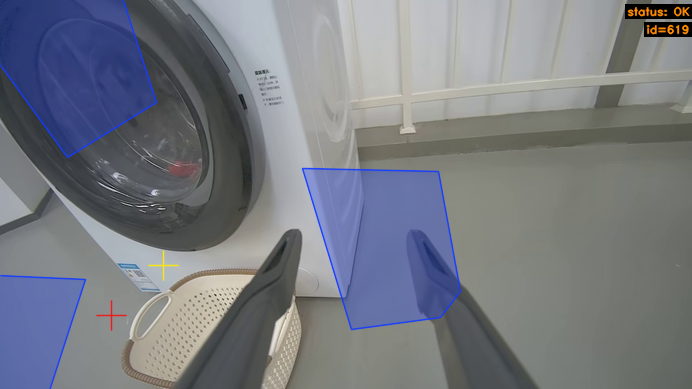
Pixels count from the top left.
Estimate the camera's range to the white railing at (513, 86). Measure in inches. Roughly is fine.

Around 44 inches.

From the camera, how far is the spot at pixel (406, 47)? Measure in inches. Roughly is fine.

Somewhere near 42 inches.

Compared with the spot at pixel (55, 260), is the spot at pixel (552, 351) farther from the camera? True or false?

False.

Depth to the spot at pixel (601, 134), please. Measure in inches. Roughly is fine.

Around 40 inches.

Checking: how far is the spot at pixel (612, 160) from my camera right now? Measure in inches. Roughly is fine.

Its depth is about 37 inches.

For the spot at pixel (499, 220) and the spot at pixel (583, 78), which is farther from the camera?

The spot at pixel (583, 78) is the farther one.

